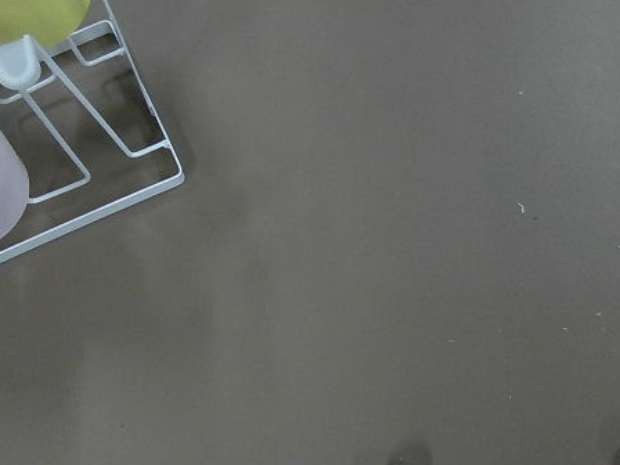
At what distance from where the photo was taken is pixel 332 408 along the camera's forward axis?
40.1 cm

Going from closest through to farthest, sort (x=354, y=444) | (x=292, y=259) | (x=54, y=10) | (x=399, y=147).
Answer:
(x=54, y=10)
(x=354, y=444)
(x=292, y=259)
(x=399, y=147)

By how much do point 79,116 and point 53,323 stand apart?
146 mm

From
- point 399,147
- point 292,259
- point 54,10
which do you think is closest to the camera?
point 54,10

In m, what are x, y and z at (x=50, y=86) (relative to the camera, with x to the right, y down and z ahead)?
(-0.185, -0.104, 0.455)

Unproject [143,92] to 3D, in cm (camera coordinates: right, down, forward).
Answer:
(-11.6, -9.7, 44.5)

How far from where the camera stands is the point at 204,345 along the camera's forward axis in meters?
0.408

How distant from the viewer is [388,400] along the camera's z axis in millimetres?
405

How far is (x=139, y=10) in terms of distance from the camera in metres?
0.476

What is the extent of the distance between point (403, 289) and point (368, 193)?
0.232 ft

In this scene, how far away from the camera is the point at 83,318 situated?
409 millimetres

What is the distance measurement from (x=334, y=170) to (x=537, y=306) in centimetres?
16.2

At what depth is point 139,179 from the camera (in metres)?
0.438

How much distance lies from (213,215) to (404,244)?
5.12 inches

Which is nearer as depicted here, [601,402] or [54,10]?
[54,10]

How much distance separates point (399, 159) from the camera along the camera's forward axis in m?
0.452

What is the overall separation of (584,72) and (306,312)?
0.884ft

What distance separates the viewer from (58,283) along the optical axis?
0.415m

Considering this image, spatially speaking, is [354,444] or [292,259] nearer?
[354,444]

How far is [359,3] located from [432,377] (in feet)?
0.908

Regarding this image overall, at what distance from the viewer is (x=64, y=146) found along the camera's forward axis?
379 millimetres

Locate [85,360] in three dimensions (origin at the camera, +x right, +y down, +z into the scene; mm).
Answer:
(-143, 81, 401)
